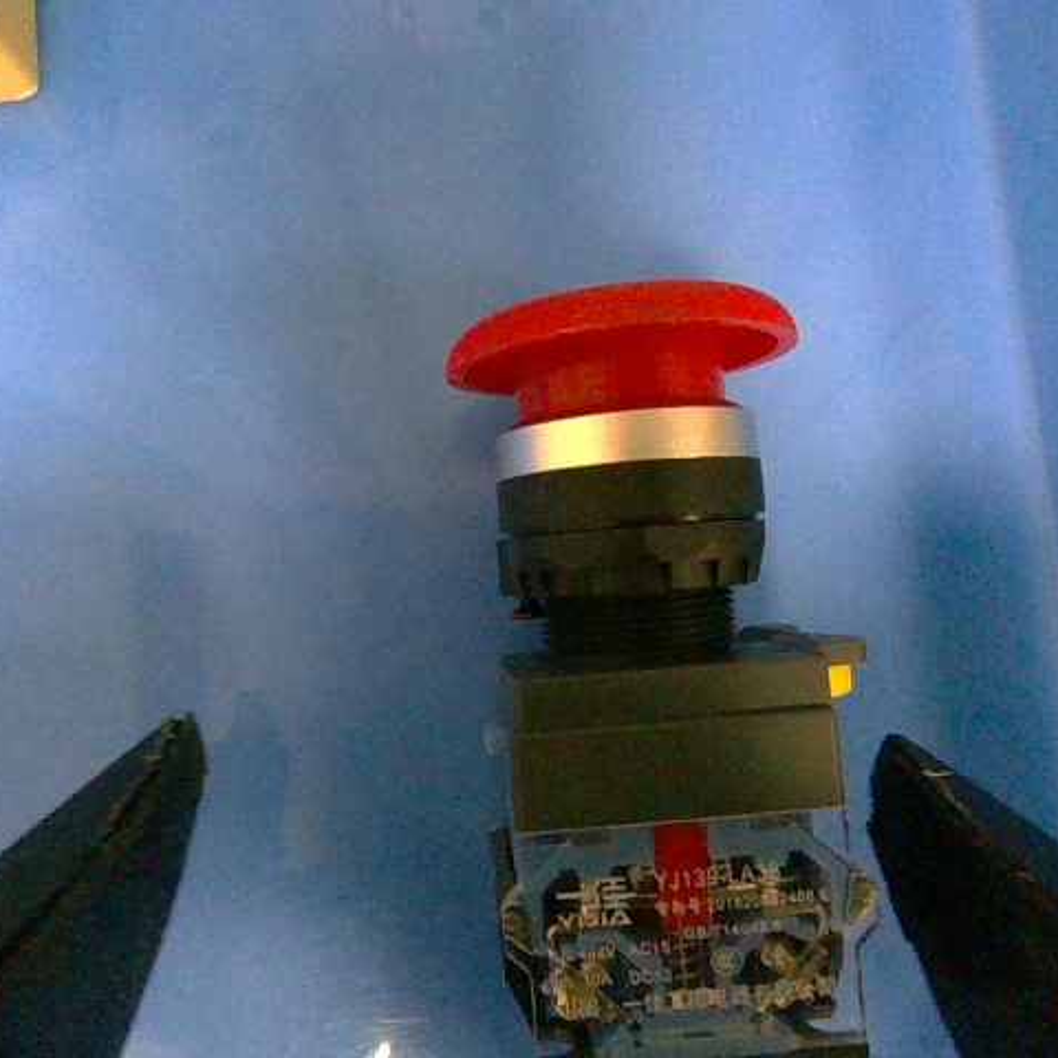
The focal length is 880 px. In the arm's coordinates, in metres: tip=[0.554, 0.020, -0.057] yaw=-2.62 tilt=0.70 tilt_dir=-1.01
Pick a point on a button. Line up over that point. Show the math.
Button: pixel (642, 664)
Going straight down, the gripper lands at: (519, 727)
Gap right in the picture ≈ 0.011 m
Gap up in the picture ≈ 0.007 m
Picture right, in the arm's axes = (cos(yaw), sin(yaw)) = (cos(-2.62), sin(-2.62)) = (-0.867, -0.498)
Picture up, in the arm's axes = (-sin(yaw), cos(yaw)) = (0.498, -0.867)
Move = gap right * picture right + gap up * picture up = 0.011 * (-0.867, -0.498) + 0.007 * (0.498, -0.867) = (-0.006, -0.012) m
Target = tip + move = (0.554, 0.020) + (-0.006, -0.012) = (0.548, 0.008) m
Distance to move = sqrt((-0.006)^2 + (-0.012)^2) = 0.013 m
Lined up before moving (within 0.02 m)? 0.013 < 0.02, so yes
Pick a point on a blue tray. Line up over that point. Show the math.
Blue tray: pixel (181, 441)
Going straight down, the gripper lands at: (519, 727)
Gap right in the picture ≈ -0.044 m
Gap up in the picture ≈ 0.037 m
Picture right, in the arm's axes = (cos(yaw), sin(yaw)) = (cos(-2.62), sin(-2.62)) = (-0.867, -0.498)
Picture up, in the arm's axes = (-sin(yaw), cos(yaw)) = (0.498, -0.867)
Move = gap right * picture right + gap up * picture up = -0.044 * (-0.867, -0.498) + 0.037 * (0.498, -0.867) = (0.057, -0.010) m
Target = tip + move = (0.554, 0.020) + (0.057, -0.010) = (0.611, 0.010) m
Distance to move = sqrt(0.057^2 + (-0.010)^2) = 0.058 m
Lined up before moving (within 0.02 m)? 0.058 >= 0.02, so no
